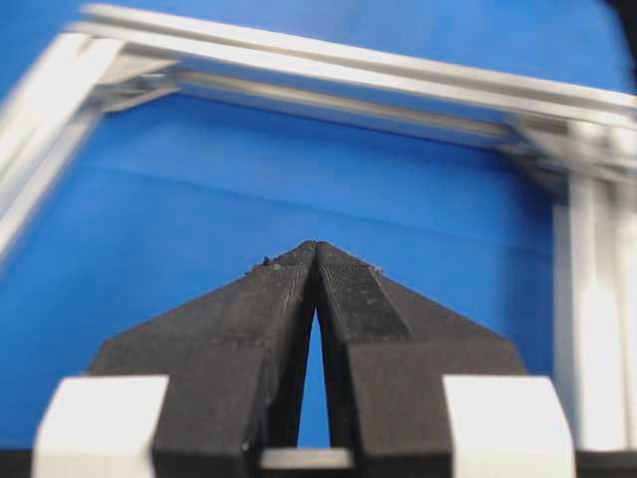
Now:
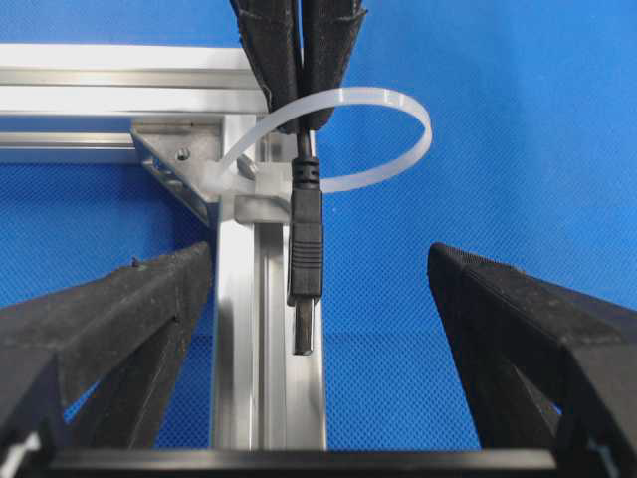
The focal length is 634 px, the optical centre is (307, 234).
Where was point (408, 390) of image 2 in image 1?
out of view
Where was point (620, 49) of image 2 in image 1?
out of view
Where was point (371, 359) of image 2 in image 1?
out of view
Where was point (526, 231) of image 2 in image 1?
out of view
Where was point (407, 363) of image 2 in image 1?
out of view
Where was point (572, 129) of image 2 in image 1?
out of view
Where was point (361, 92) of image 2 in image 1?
out of view
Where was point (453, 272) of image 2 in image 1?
on the gripper
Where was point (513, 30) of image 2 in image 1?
out of view
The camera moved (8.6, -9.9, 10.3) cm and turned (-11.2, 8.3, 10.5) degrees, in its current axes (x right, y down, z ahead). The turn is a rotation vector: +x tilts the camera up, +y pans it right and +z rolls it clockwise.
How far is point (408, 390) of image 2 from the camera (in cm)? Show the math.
Match in image 1: out of view, so can't triangulate
Depth ~ 19.4 cm
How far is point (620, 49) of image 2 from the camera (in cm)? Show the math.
Match in image 1: out of view, so can't triangulate
Depth ~ 27.3 cm
